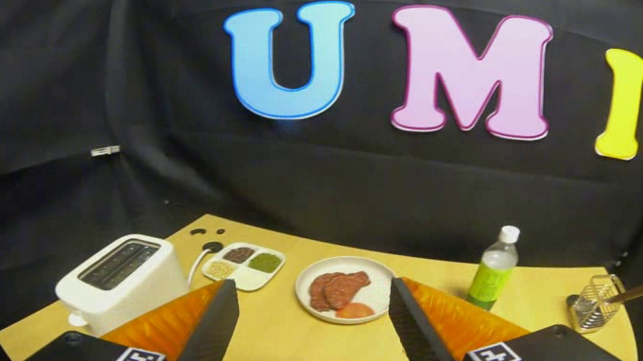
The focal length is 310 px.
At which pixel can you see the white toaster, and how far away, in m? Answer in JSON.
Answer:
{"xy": [120, 283], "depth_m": 0.334}

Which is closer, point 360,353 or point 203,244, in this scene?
point 360,353

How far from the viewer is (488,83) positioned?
0.526 m

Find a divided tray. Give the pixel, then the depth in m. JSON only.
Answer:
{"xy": [244, 266], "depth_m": 0.613}

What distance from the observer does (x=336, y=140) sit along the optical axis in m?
0.682

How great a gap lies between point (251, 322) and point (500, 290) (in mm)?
424

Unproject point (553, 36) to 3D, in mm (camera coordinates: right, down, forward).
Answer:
(484, -331, 434)

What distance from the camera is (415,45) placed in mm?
548

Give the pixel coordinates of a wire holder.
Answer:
[595,303]

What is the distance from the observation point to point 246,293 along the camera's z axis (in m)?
0.557

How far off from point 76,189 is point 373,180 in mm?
886

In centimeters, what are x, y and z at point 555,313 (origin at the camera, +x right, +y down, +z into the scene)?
(44.7, 30.1, 41.0)

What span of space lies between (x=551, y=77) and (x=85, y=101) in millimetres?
1264

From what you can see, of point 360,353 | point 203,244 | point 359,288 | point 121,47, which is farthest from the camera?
point 121,47

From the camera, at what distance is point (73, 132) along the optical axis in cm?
72.7

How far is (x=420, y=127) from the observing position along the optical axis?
60.7 centimetres

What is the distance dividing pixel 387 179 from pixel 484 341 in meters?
0.599

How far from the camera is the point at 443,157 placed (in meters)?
0.613

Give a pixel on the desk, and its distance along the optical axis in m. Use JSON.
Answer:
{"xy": [318, 351], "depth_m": 0.417}

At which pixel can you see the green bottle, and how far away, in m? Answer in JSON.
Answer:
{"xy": [494, 269], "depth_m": 0.404}

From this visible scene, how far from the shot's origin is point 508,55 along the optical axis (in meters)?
0.489

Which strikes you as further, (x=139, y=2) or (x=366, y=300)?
(x=139, y=2)
